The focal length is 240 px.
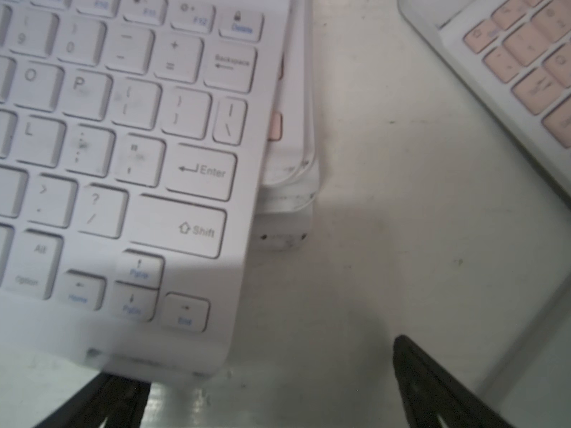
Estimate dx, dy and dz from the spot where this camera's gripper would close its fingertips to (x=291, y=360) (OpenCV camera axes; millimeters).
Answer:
(7, 9, 9)

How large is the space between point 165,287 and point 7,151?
0.075 metres

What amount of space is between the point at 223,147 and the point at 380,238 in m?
0.076

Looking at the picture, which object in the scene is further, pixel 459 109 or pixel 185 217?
pixel 459 109

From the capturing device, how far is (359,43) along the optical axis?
0.117 m

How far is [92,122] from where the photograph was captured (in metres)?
0.084

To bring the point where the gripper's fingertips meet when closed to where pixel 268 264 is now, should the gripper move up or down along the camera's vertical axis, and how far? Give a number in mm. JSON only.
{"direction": "up", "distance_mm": 29}

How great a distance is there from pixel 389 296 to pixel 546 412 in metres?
0.080

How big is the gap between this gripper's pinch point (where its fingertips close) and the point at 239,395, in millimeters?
28

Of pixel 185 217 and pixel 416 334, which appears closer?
pixel 185 217

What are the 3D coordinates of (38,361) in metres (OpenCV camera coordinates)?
(-0.108, 0.060, 0.100)

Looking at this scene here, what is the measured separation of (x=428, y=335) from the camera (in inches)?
4.24

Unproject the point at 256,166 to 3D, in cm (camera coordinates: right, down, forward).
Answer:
(-1.1, -1.6, 8.6)

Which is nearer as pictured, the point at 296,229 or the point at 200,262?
the point at 200,262

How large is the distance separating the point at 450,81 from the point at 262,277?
122 millimetres

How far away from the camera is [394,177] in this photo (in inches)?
4.41

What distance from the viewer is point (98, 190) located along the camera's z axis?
83 mm

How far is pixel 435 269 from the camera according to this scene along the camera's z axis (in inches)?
4.33

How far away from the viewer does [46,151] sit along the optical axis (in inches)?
3.27

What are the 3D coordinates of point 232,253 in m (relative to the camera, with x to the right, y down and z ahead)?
(-0.019, 0.013, 0.083)

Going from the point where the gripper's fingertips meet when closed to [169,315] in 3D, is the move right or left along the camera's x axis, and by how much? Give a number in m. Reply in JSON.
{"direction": "left", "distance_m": 0.035}

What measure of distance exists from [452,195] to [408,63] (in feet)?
0.202

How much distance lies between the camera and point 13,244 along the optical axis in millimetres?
79

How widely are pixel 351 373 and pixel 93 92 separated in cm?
14.6

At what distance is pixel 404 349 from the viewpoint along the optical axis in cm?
9.3
